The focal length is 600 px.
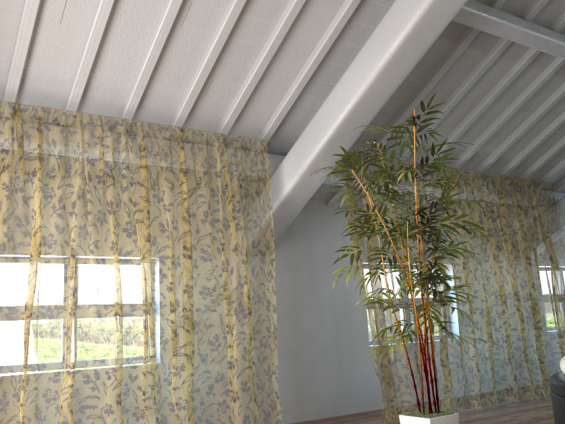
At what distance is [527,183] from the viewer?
35.5 ft

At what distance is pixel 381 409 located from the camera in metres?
6.53

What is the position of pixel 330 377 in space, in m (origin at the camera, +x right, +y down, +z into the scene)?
(0.50, 1.73, 6.27)

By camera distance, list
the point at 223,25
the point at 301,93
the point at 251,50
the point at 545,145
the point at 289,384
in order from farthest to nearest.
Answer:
the point at 545,145, the point at 289,384, the point at 301,93, the point at 251,50, the point at 223,25

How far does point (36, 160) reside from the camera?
1155 cm

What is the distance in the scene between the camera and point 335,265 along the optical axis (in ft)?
21.6

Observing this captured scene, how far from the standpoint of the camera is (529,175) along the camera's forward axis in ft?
24.5

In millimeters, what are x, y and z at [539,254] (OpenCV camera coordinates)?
(5045, 840, 11704)

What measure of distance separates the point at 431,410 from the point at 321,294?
2.29 metres

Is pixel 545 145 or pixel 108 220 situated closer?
pixel 545 145

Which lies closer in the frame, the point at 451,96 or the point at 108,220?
the point at 451,96

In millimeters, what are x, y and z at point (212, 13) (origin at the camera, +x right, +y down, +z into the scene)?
(-499, -1410, 4248)

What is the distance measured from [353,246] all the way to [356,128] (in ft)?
3.15

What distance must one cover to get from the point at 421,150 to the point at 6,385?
8.44 meters

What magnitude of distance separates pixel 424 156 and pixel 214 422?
593 cm

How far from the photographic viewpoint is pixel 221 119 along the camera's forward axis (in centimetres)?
514

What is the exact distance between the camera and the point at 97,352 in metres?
10.7

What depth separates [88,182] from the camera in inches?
450

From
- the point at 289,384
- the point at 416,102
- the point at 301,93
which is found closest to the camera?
the point at 301,93

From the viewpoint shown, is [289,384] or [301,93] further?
[289,384]

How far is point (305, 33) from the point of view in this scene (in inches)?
183

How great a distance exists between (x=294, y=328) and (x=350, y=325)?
0.73m

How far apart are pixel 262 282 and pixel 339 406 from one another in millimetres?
4328
